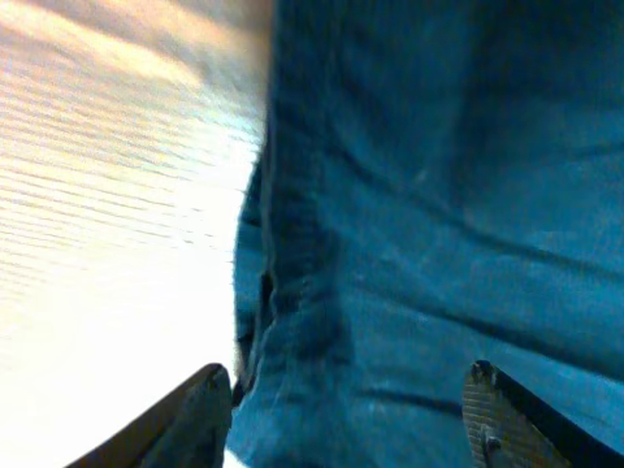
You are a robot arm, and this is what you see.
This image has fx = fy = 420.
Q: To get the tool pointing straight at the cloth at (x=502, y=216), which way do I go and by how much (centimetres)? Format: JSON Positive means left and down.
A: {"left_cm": -4.6, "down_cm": -2.2}
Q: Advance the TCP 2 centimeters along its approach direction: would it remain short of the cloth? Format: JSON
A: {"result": true}
